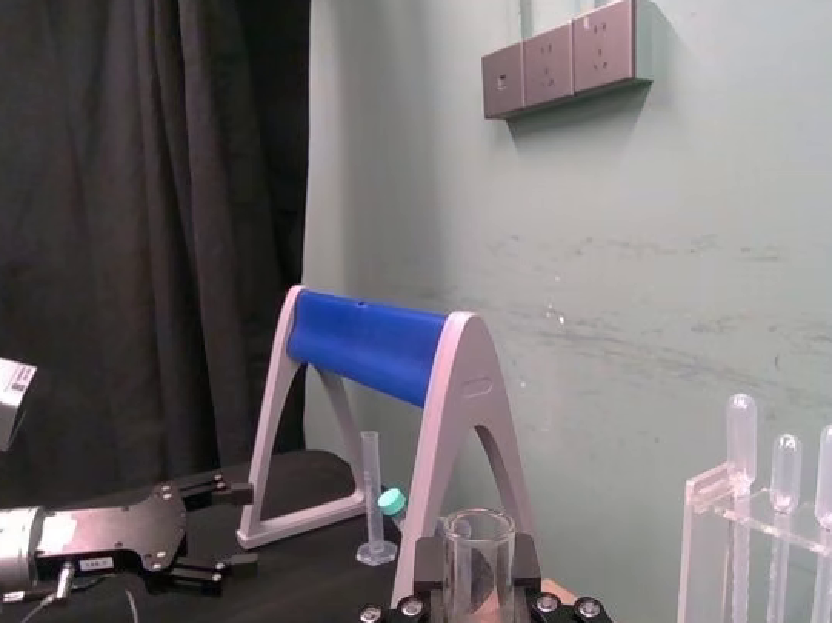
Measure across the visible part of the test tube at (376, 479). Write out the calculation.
Physical size ≈ 13.5 cm
Edge pixels: (376, 433), (376, 565)
Size in pixels = 565 - 433 = 132 px
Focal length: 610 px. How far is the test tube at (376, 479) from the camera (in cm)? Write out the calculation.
Distance from the camera = focal length · physical size / size in pixels = 610 · 13.5 / 132 = 62.4 cm
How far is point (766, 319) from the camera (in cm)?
61.8
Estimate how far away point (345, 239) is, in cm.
134.6
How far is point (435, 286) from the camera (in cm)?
109.2
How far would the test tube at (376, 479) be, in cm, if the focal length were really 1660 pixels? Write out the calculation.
Distance from the camera = focal length · physical size / size in pixels = 1660 · 13.5 / 132 = 169.8 cm
